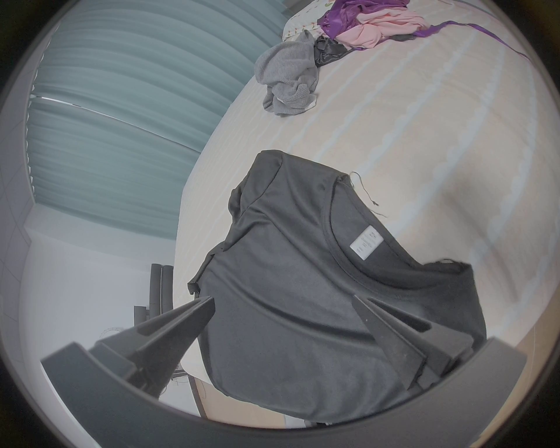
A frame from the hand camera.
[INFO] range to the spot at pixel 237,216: 32.8 centimeters
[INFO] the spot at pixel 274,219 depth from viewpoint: 25.2 centimeters
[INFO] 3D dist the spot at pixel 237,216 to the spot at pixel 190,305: 26.6 centimeters
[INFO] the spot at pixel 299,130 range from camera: 27.1 centimeters
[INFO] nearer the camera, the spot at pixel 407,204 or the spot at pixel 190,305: the spot at pixel 190,305
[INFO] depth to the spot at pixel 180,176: 149.1 centimeters
